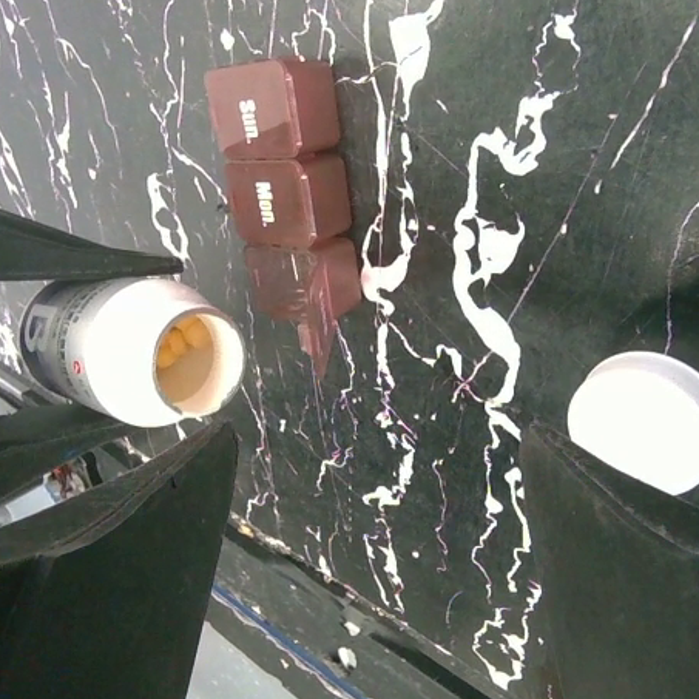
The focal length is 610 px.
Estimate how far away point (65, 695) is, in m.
0.071
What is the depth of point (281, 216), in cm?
19.8
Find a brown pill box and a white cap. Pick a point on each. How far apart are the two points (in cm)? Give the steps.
Brown pill box: at (273, 108), depth ≈ 18.1 cm
White cap: at (647, 414), depth ≈ 15.7 cm
Difference across the image ≈ 13.5 cm
Depth difference = 18.1 - 15.7 = 2.4 cm
Straight-line distance = √(difference across the image² + depth difference²) = √(13.5² + 2.4²) = 13.7 cm
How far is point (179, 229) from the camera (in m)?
0.281
